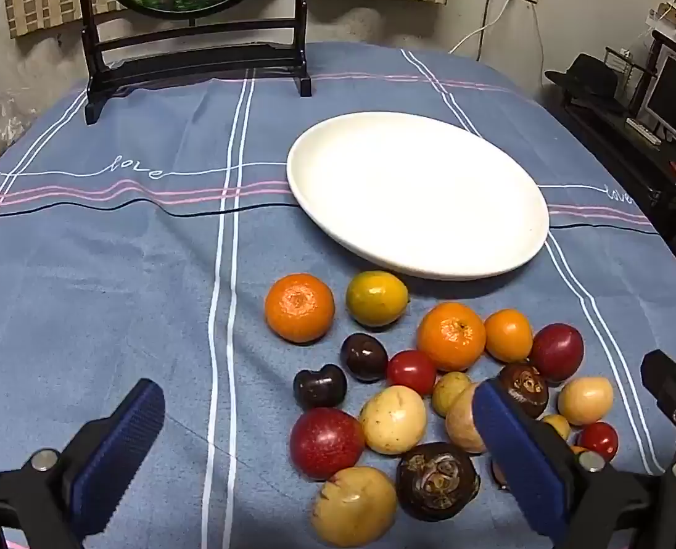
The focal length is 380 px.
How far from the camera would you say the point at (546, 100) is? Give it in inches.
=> 50
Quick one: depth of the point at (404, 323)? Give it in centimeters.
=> 27
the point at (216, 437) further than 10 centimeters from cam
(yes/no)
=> yes
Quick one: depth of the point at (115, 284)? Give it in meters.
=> 0.26
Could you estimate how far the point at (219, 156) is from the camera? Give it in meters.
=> 0.39
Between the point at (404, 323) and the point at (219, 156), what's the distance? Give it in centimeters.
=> 27
